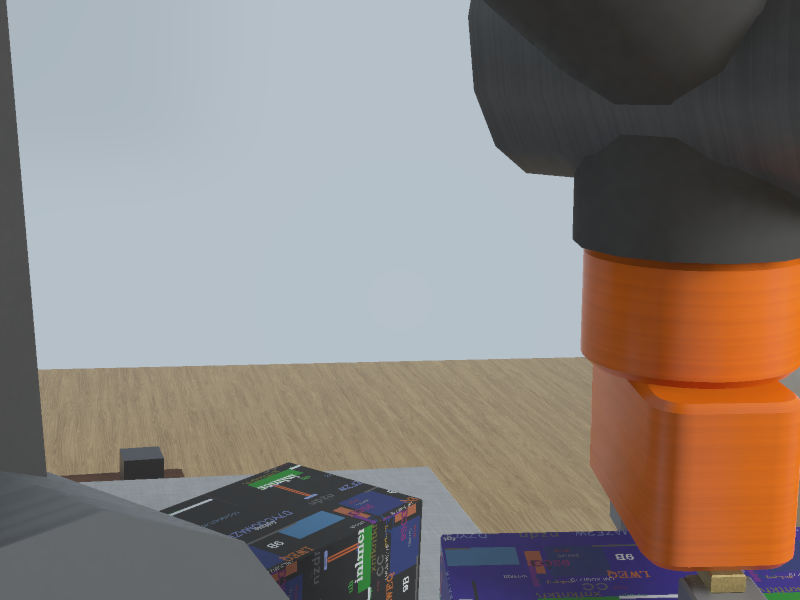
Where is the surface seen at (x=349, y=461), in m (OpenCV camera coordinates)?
(-0.162, 0.517, 3.816)

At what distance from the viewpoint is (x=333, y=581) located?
0.583m

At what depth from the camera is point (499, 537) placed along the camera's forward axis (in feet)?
1.436

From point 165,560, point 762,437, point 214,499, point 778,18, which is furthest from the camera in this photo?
point 214,499

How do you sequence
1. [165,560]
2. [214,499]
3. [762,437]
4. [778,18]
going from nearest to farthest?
1. [165,560]
2. [778,18]
3. [762,437]
4. [214,499]

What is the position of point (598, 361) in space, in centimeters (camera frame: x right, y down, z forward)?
(6.4, 2.0, 38.8)

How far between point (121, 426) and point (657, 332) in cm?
388.7

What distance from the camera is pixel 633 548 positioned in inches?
16.95

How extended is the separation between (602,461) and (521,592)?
0.058 metres

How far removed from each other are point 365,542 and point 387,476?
250 millimetres

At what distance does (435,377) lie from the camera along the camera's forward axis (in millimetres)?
4908

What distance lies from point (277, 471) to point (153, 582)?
549 millimetres

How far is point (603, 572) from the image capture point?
415 millimetres

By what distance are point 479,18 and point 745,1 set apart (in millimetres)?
88

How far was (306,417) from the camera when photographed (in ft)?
14.037

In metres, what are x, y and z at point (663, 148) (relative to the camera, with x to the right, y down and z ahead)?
(0.078, -0.045, 0.354)

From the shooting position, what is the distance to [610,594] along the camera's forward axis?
40.2 centimetres

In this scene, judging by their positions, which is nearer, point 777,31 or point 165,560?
point 165,560

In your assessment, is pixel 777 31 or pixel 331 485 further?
pixel 331 485

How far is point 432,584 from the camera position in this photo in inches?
26.55

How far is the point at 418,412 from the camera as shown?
439.5 cm

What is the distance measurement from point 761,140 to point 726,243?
3.4cm
